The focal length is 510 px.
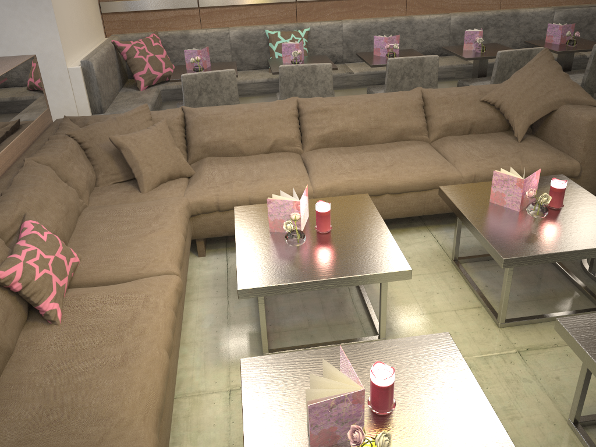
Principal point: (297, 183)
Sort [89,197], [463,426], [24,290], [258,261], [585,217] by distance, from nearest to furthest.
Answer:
1. [463,426]
2. [24,290]
3. [258,261]
4. [585,217]
5. [89,197]

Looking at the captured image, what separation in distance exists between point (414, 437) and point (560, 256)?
108 centimetres

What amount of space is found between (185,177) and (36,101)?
3.27 feet

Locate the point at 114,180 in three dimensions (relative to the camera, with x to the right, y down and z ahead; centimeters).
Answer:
(-99, -1, 277)

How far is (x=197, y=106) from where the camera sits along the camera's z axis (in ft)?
11.9

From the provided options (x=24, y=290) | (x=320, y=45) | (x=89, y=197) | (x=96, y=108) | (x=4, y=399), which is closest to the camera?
(x=4, y=399)

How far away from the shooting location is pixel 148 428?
139cm

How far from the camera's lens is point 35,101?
2.96 meters

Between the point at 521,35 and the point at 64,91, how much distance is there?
419 centimetres

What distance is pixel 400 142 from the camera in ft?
10.4

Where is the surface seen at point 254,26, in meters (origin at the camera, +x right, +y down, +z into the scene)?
(-0.40, -1.44, 4.74)

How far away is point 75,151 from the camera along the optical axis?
105 inches

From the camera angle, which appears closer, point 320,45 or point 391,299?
point 391,299

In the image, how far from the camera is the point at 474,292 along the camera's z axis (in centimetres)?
243

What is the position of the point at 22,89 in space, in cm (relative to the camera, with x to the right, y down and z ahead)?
(-150, -51, 281)

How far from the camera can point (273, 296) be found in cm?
248

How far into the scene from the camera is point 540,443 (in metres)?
1.71

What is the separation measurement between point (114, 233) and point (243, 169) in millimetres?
850

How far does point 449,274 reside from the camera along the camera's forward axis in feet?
8.47

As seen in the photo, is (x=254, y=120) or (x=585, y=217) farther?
(x=254, y=120)

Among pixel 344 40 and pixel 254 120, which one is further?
pixel 344 40

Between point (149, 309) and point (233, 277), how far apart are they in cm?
84

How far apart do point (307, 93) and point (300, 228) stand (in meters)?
1.73
